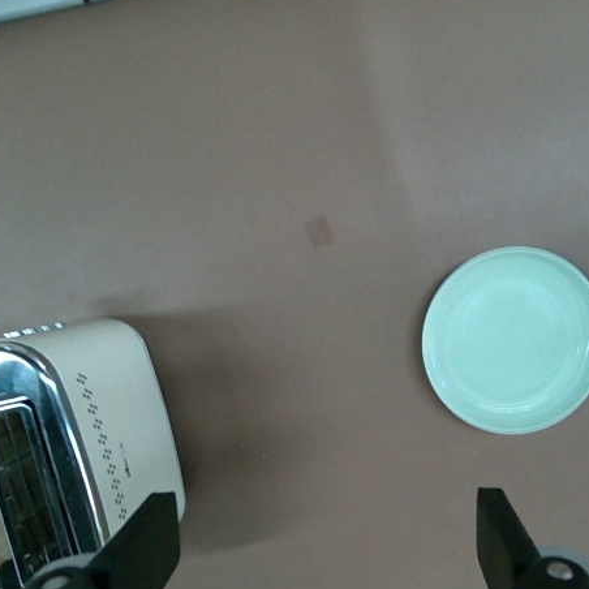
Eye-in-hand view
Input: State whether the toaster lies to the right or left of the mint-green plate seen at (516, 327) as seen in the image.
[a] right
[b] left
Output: b
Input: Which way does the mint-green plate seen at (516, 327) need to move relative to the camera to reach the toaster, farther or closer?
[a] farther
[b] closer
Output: b
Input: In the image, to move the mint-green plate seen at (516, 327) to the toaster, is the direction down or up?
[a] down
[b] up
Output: a
